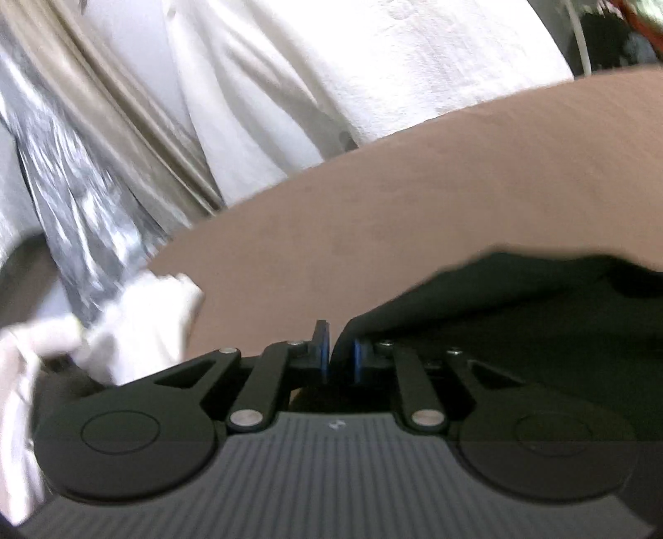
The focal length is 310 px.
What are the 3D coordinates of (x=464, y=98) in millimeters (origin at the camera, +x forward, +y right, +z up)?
(451, 228, 298)

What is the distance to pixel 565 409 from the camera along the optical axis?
5.4 centimetres

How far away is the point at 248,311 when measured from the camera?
0.287 m

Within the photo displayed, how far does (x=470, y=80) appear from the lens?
1.413ft

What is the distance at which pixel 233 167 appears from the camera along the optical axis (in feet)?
2.357

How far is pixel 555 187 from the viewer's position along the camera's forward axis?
193mm

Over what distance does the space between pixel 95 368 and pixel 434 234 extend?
0.366 metres

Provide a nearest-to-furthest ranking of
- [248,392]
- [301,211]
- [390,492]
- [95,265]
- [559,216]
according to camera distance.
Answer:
[390,492] → [248,392] → [559,216] → [301,211] → [95,265]

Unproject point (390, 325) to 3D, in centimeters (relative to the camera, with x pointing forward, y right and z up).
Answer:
(15.9, 2.9, -3.0)

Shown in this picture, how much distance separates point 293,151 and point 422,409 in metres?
0.660

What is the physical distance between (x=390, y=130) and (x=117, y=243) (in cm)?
89.0

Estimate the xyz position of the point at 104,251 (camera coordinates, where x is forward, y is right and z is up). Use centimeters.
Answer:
(79.2, -74.0, 5.0)

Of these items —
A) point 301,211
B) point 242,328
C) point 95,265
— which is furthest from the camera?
point 95,265

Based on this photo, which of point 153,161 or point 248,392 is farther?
point 153,161

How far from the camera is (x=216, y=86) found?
59.3 centimetres

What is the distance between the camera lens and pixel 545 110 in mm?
256

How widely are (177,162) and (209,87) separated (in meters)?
0.465

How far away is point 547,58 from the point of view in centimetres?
36.2

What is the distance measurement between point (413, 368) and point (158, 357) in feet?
0.953

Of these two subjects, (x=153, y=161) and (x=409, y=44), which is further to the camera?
(x=153, y=161)

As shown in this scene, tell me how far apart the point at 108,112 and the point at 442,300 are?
114.3 centimetres

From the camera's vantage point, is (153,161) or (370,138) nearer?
(370,138)

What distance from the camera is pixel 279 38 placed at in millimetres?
441
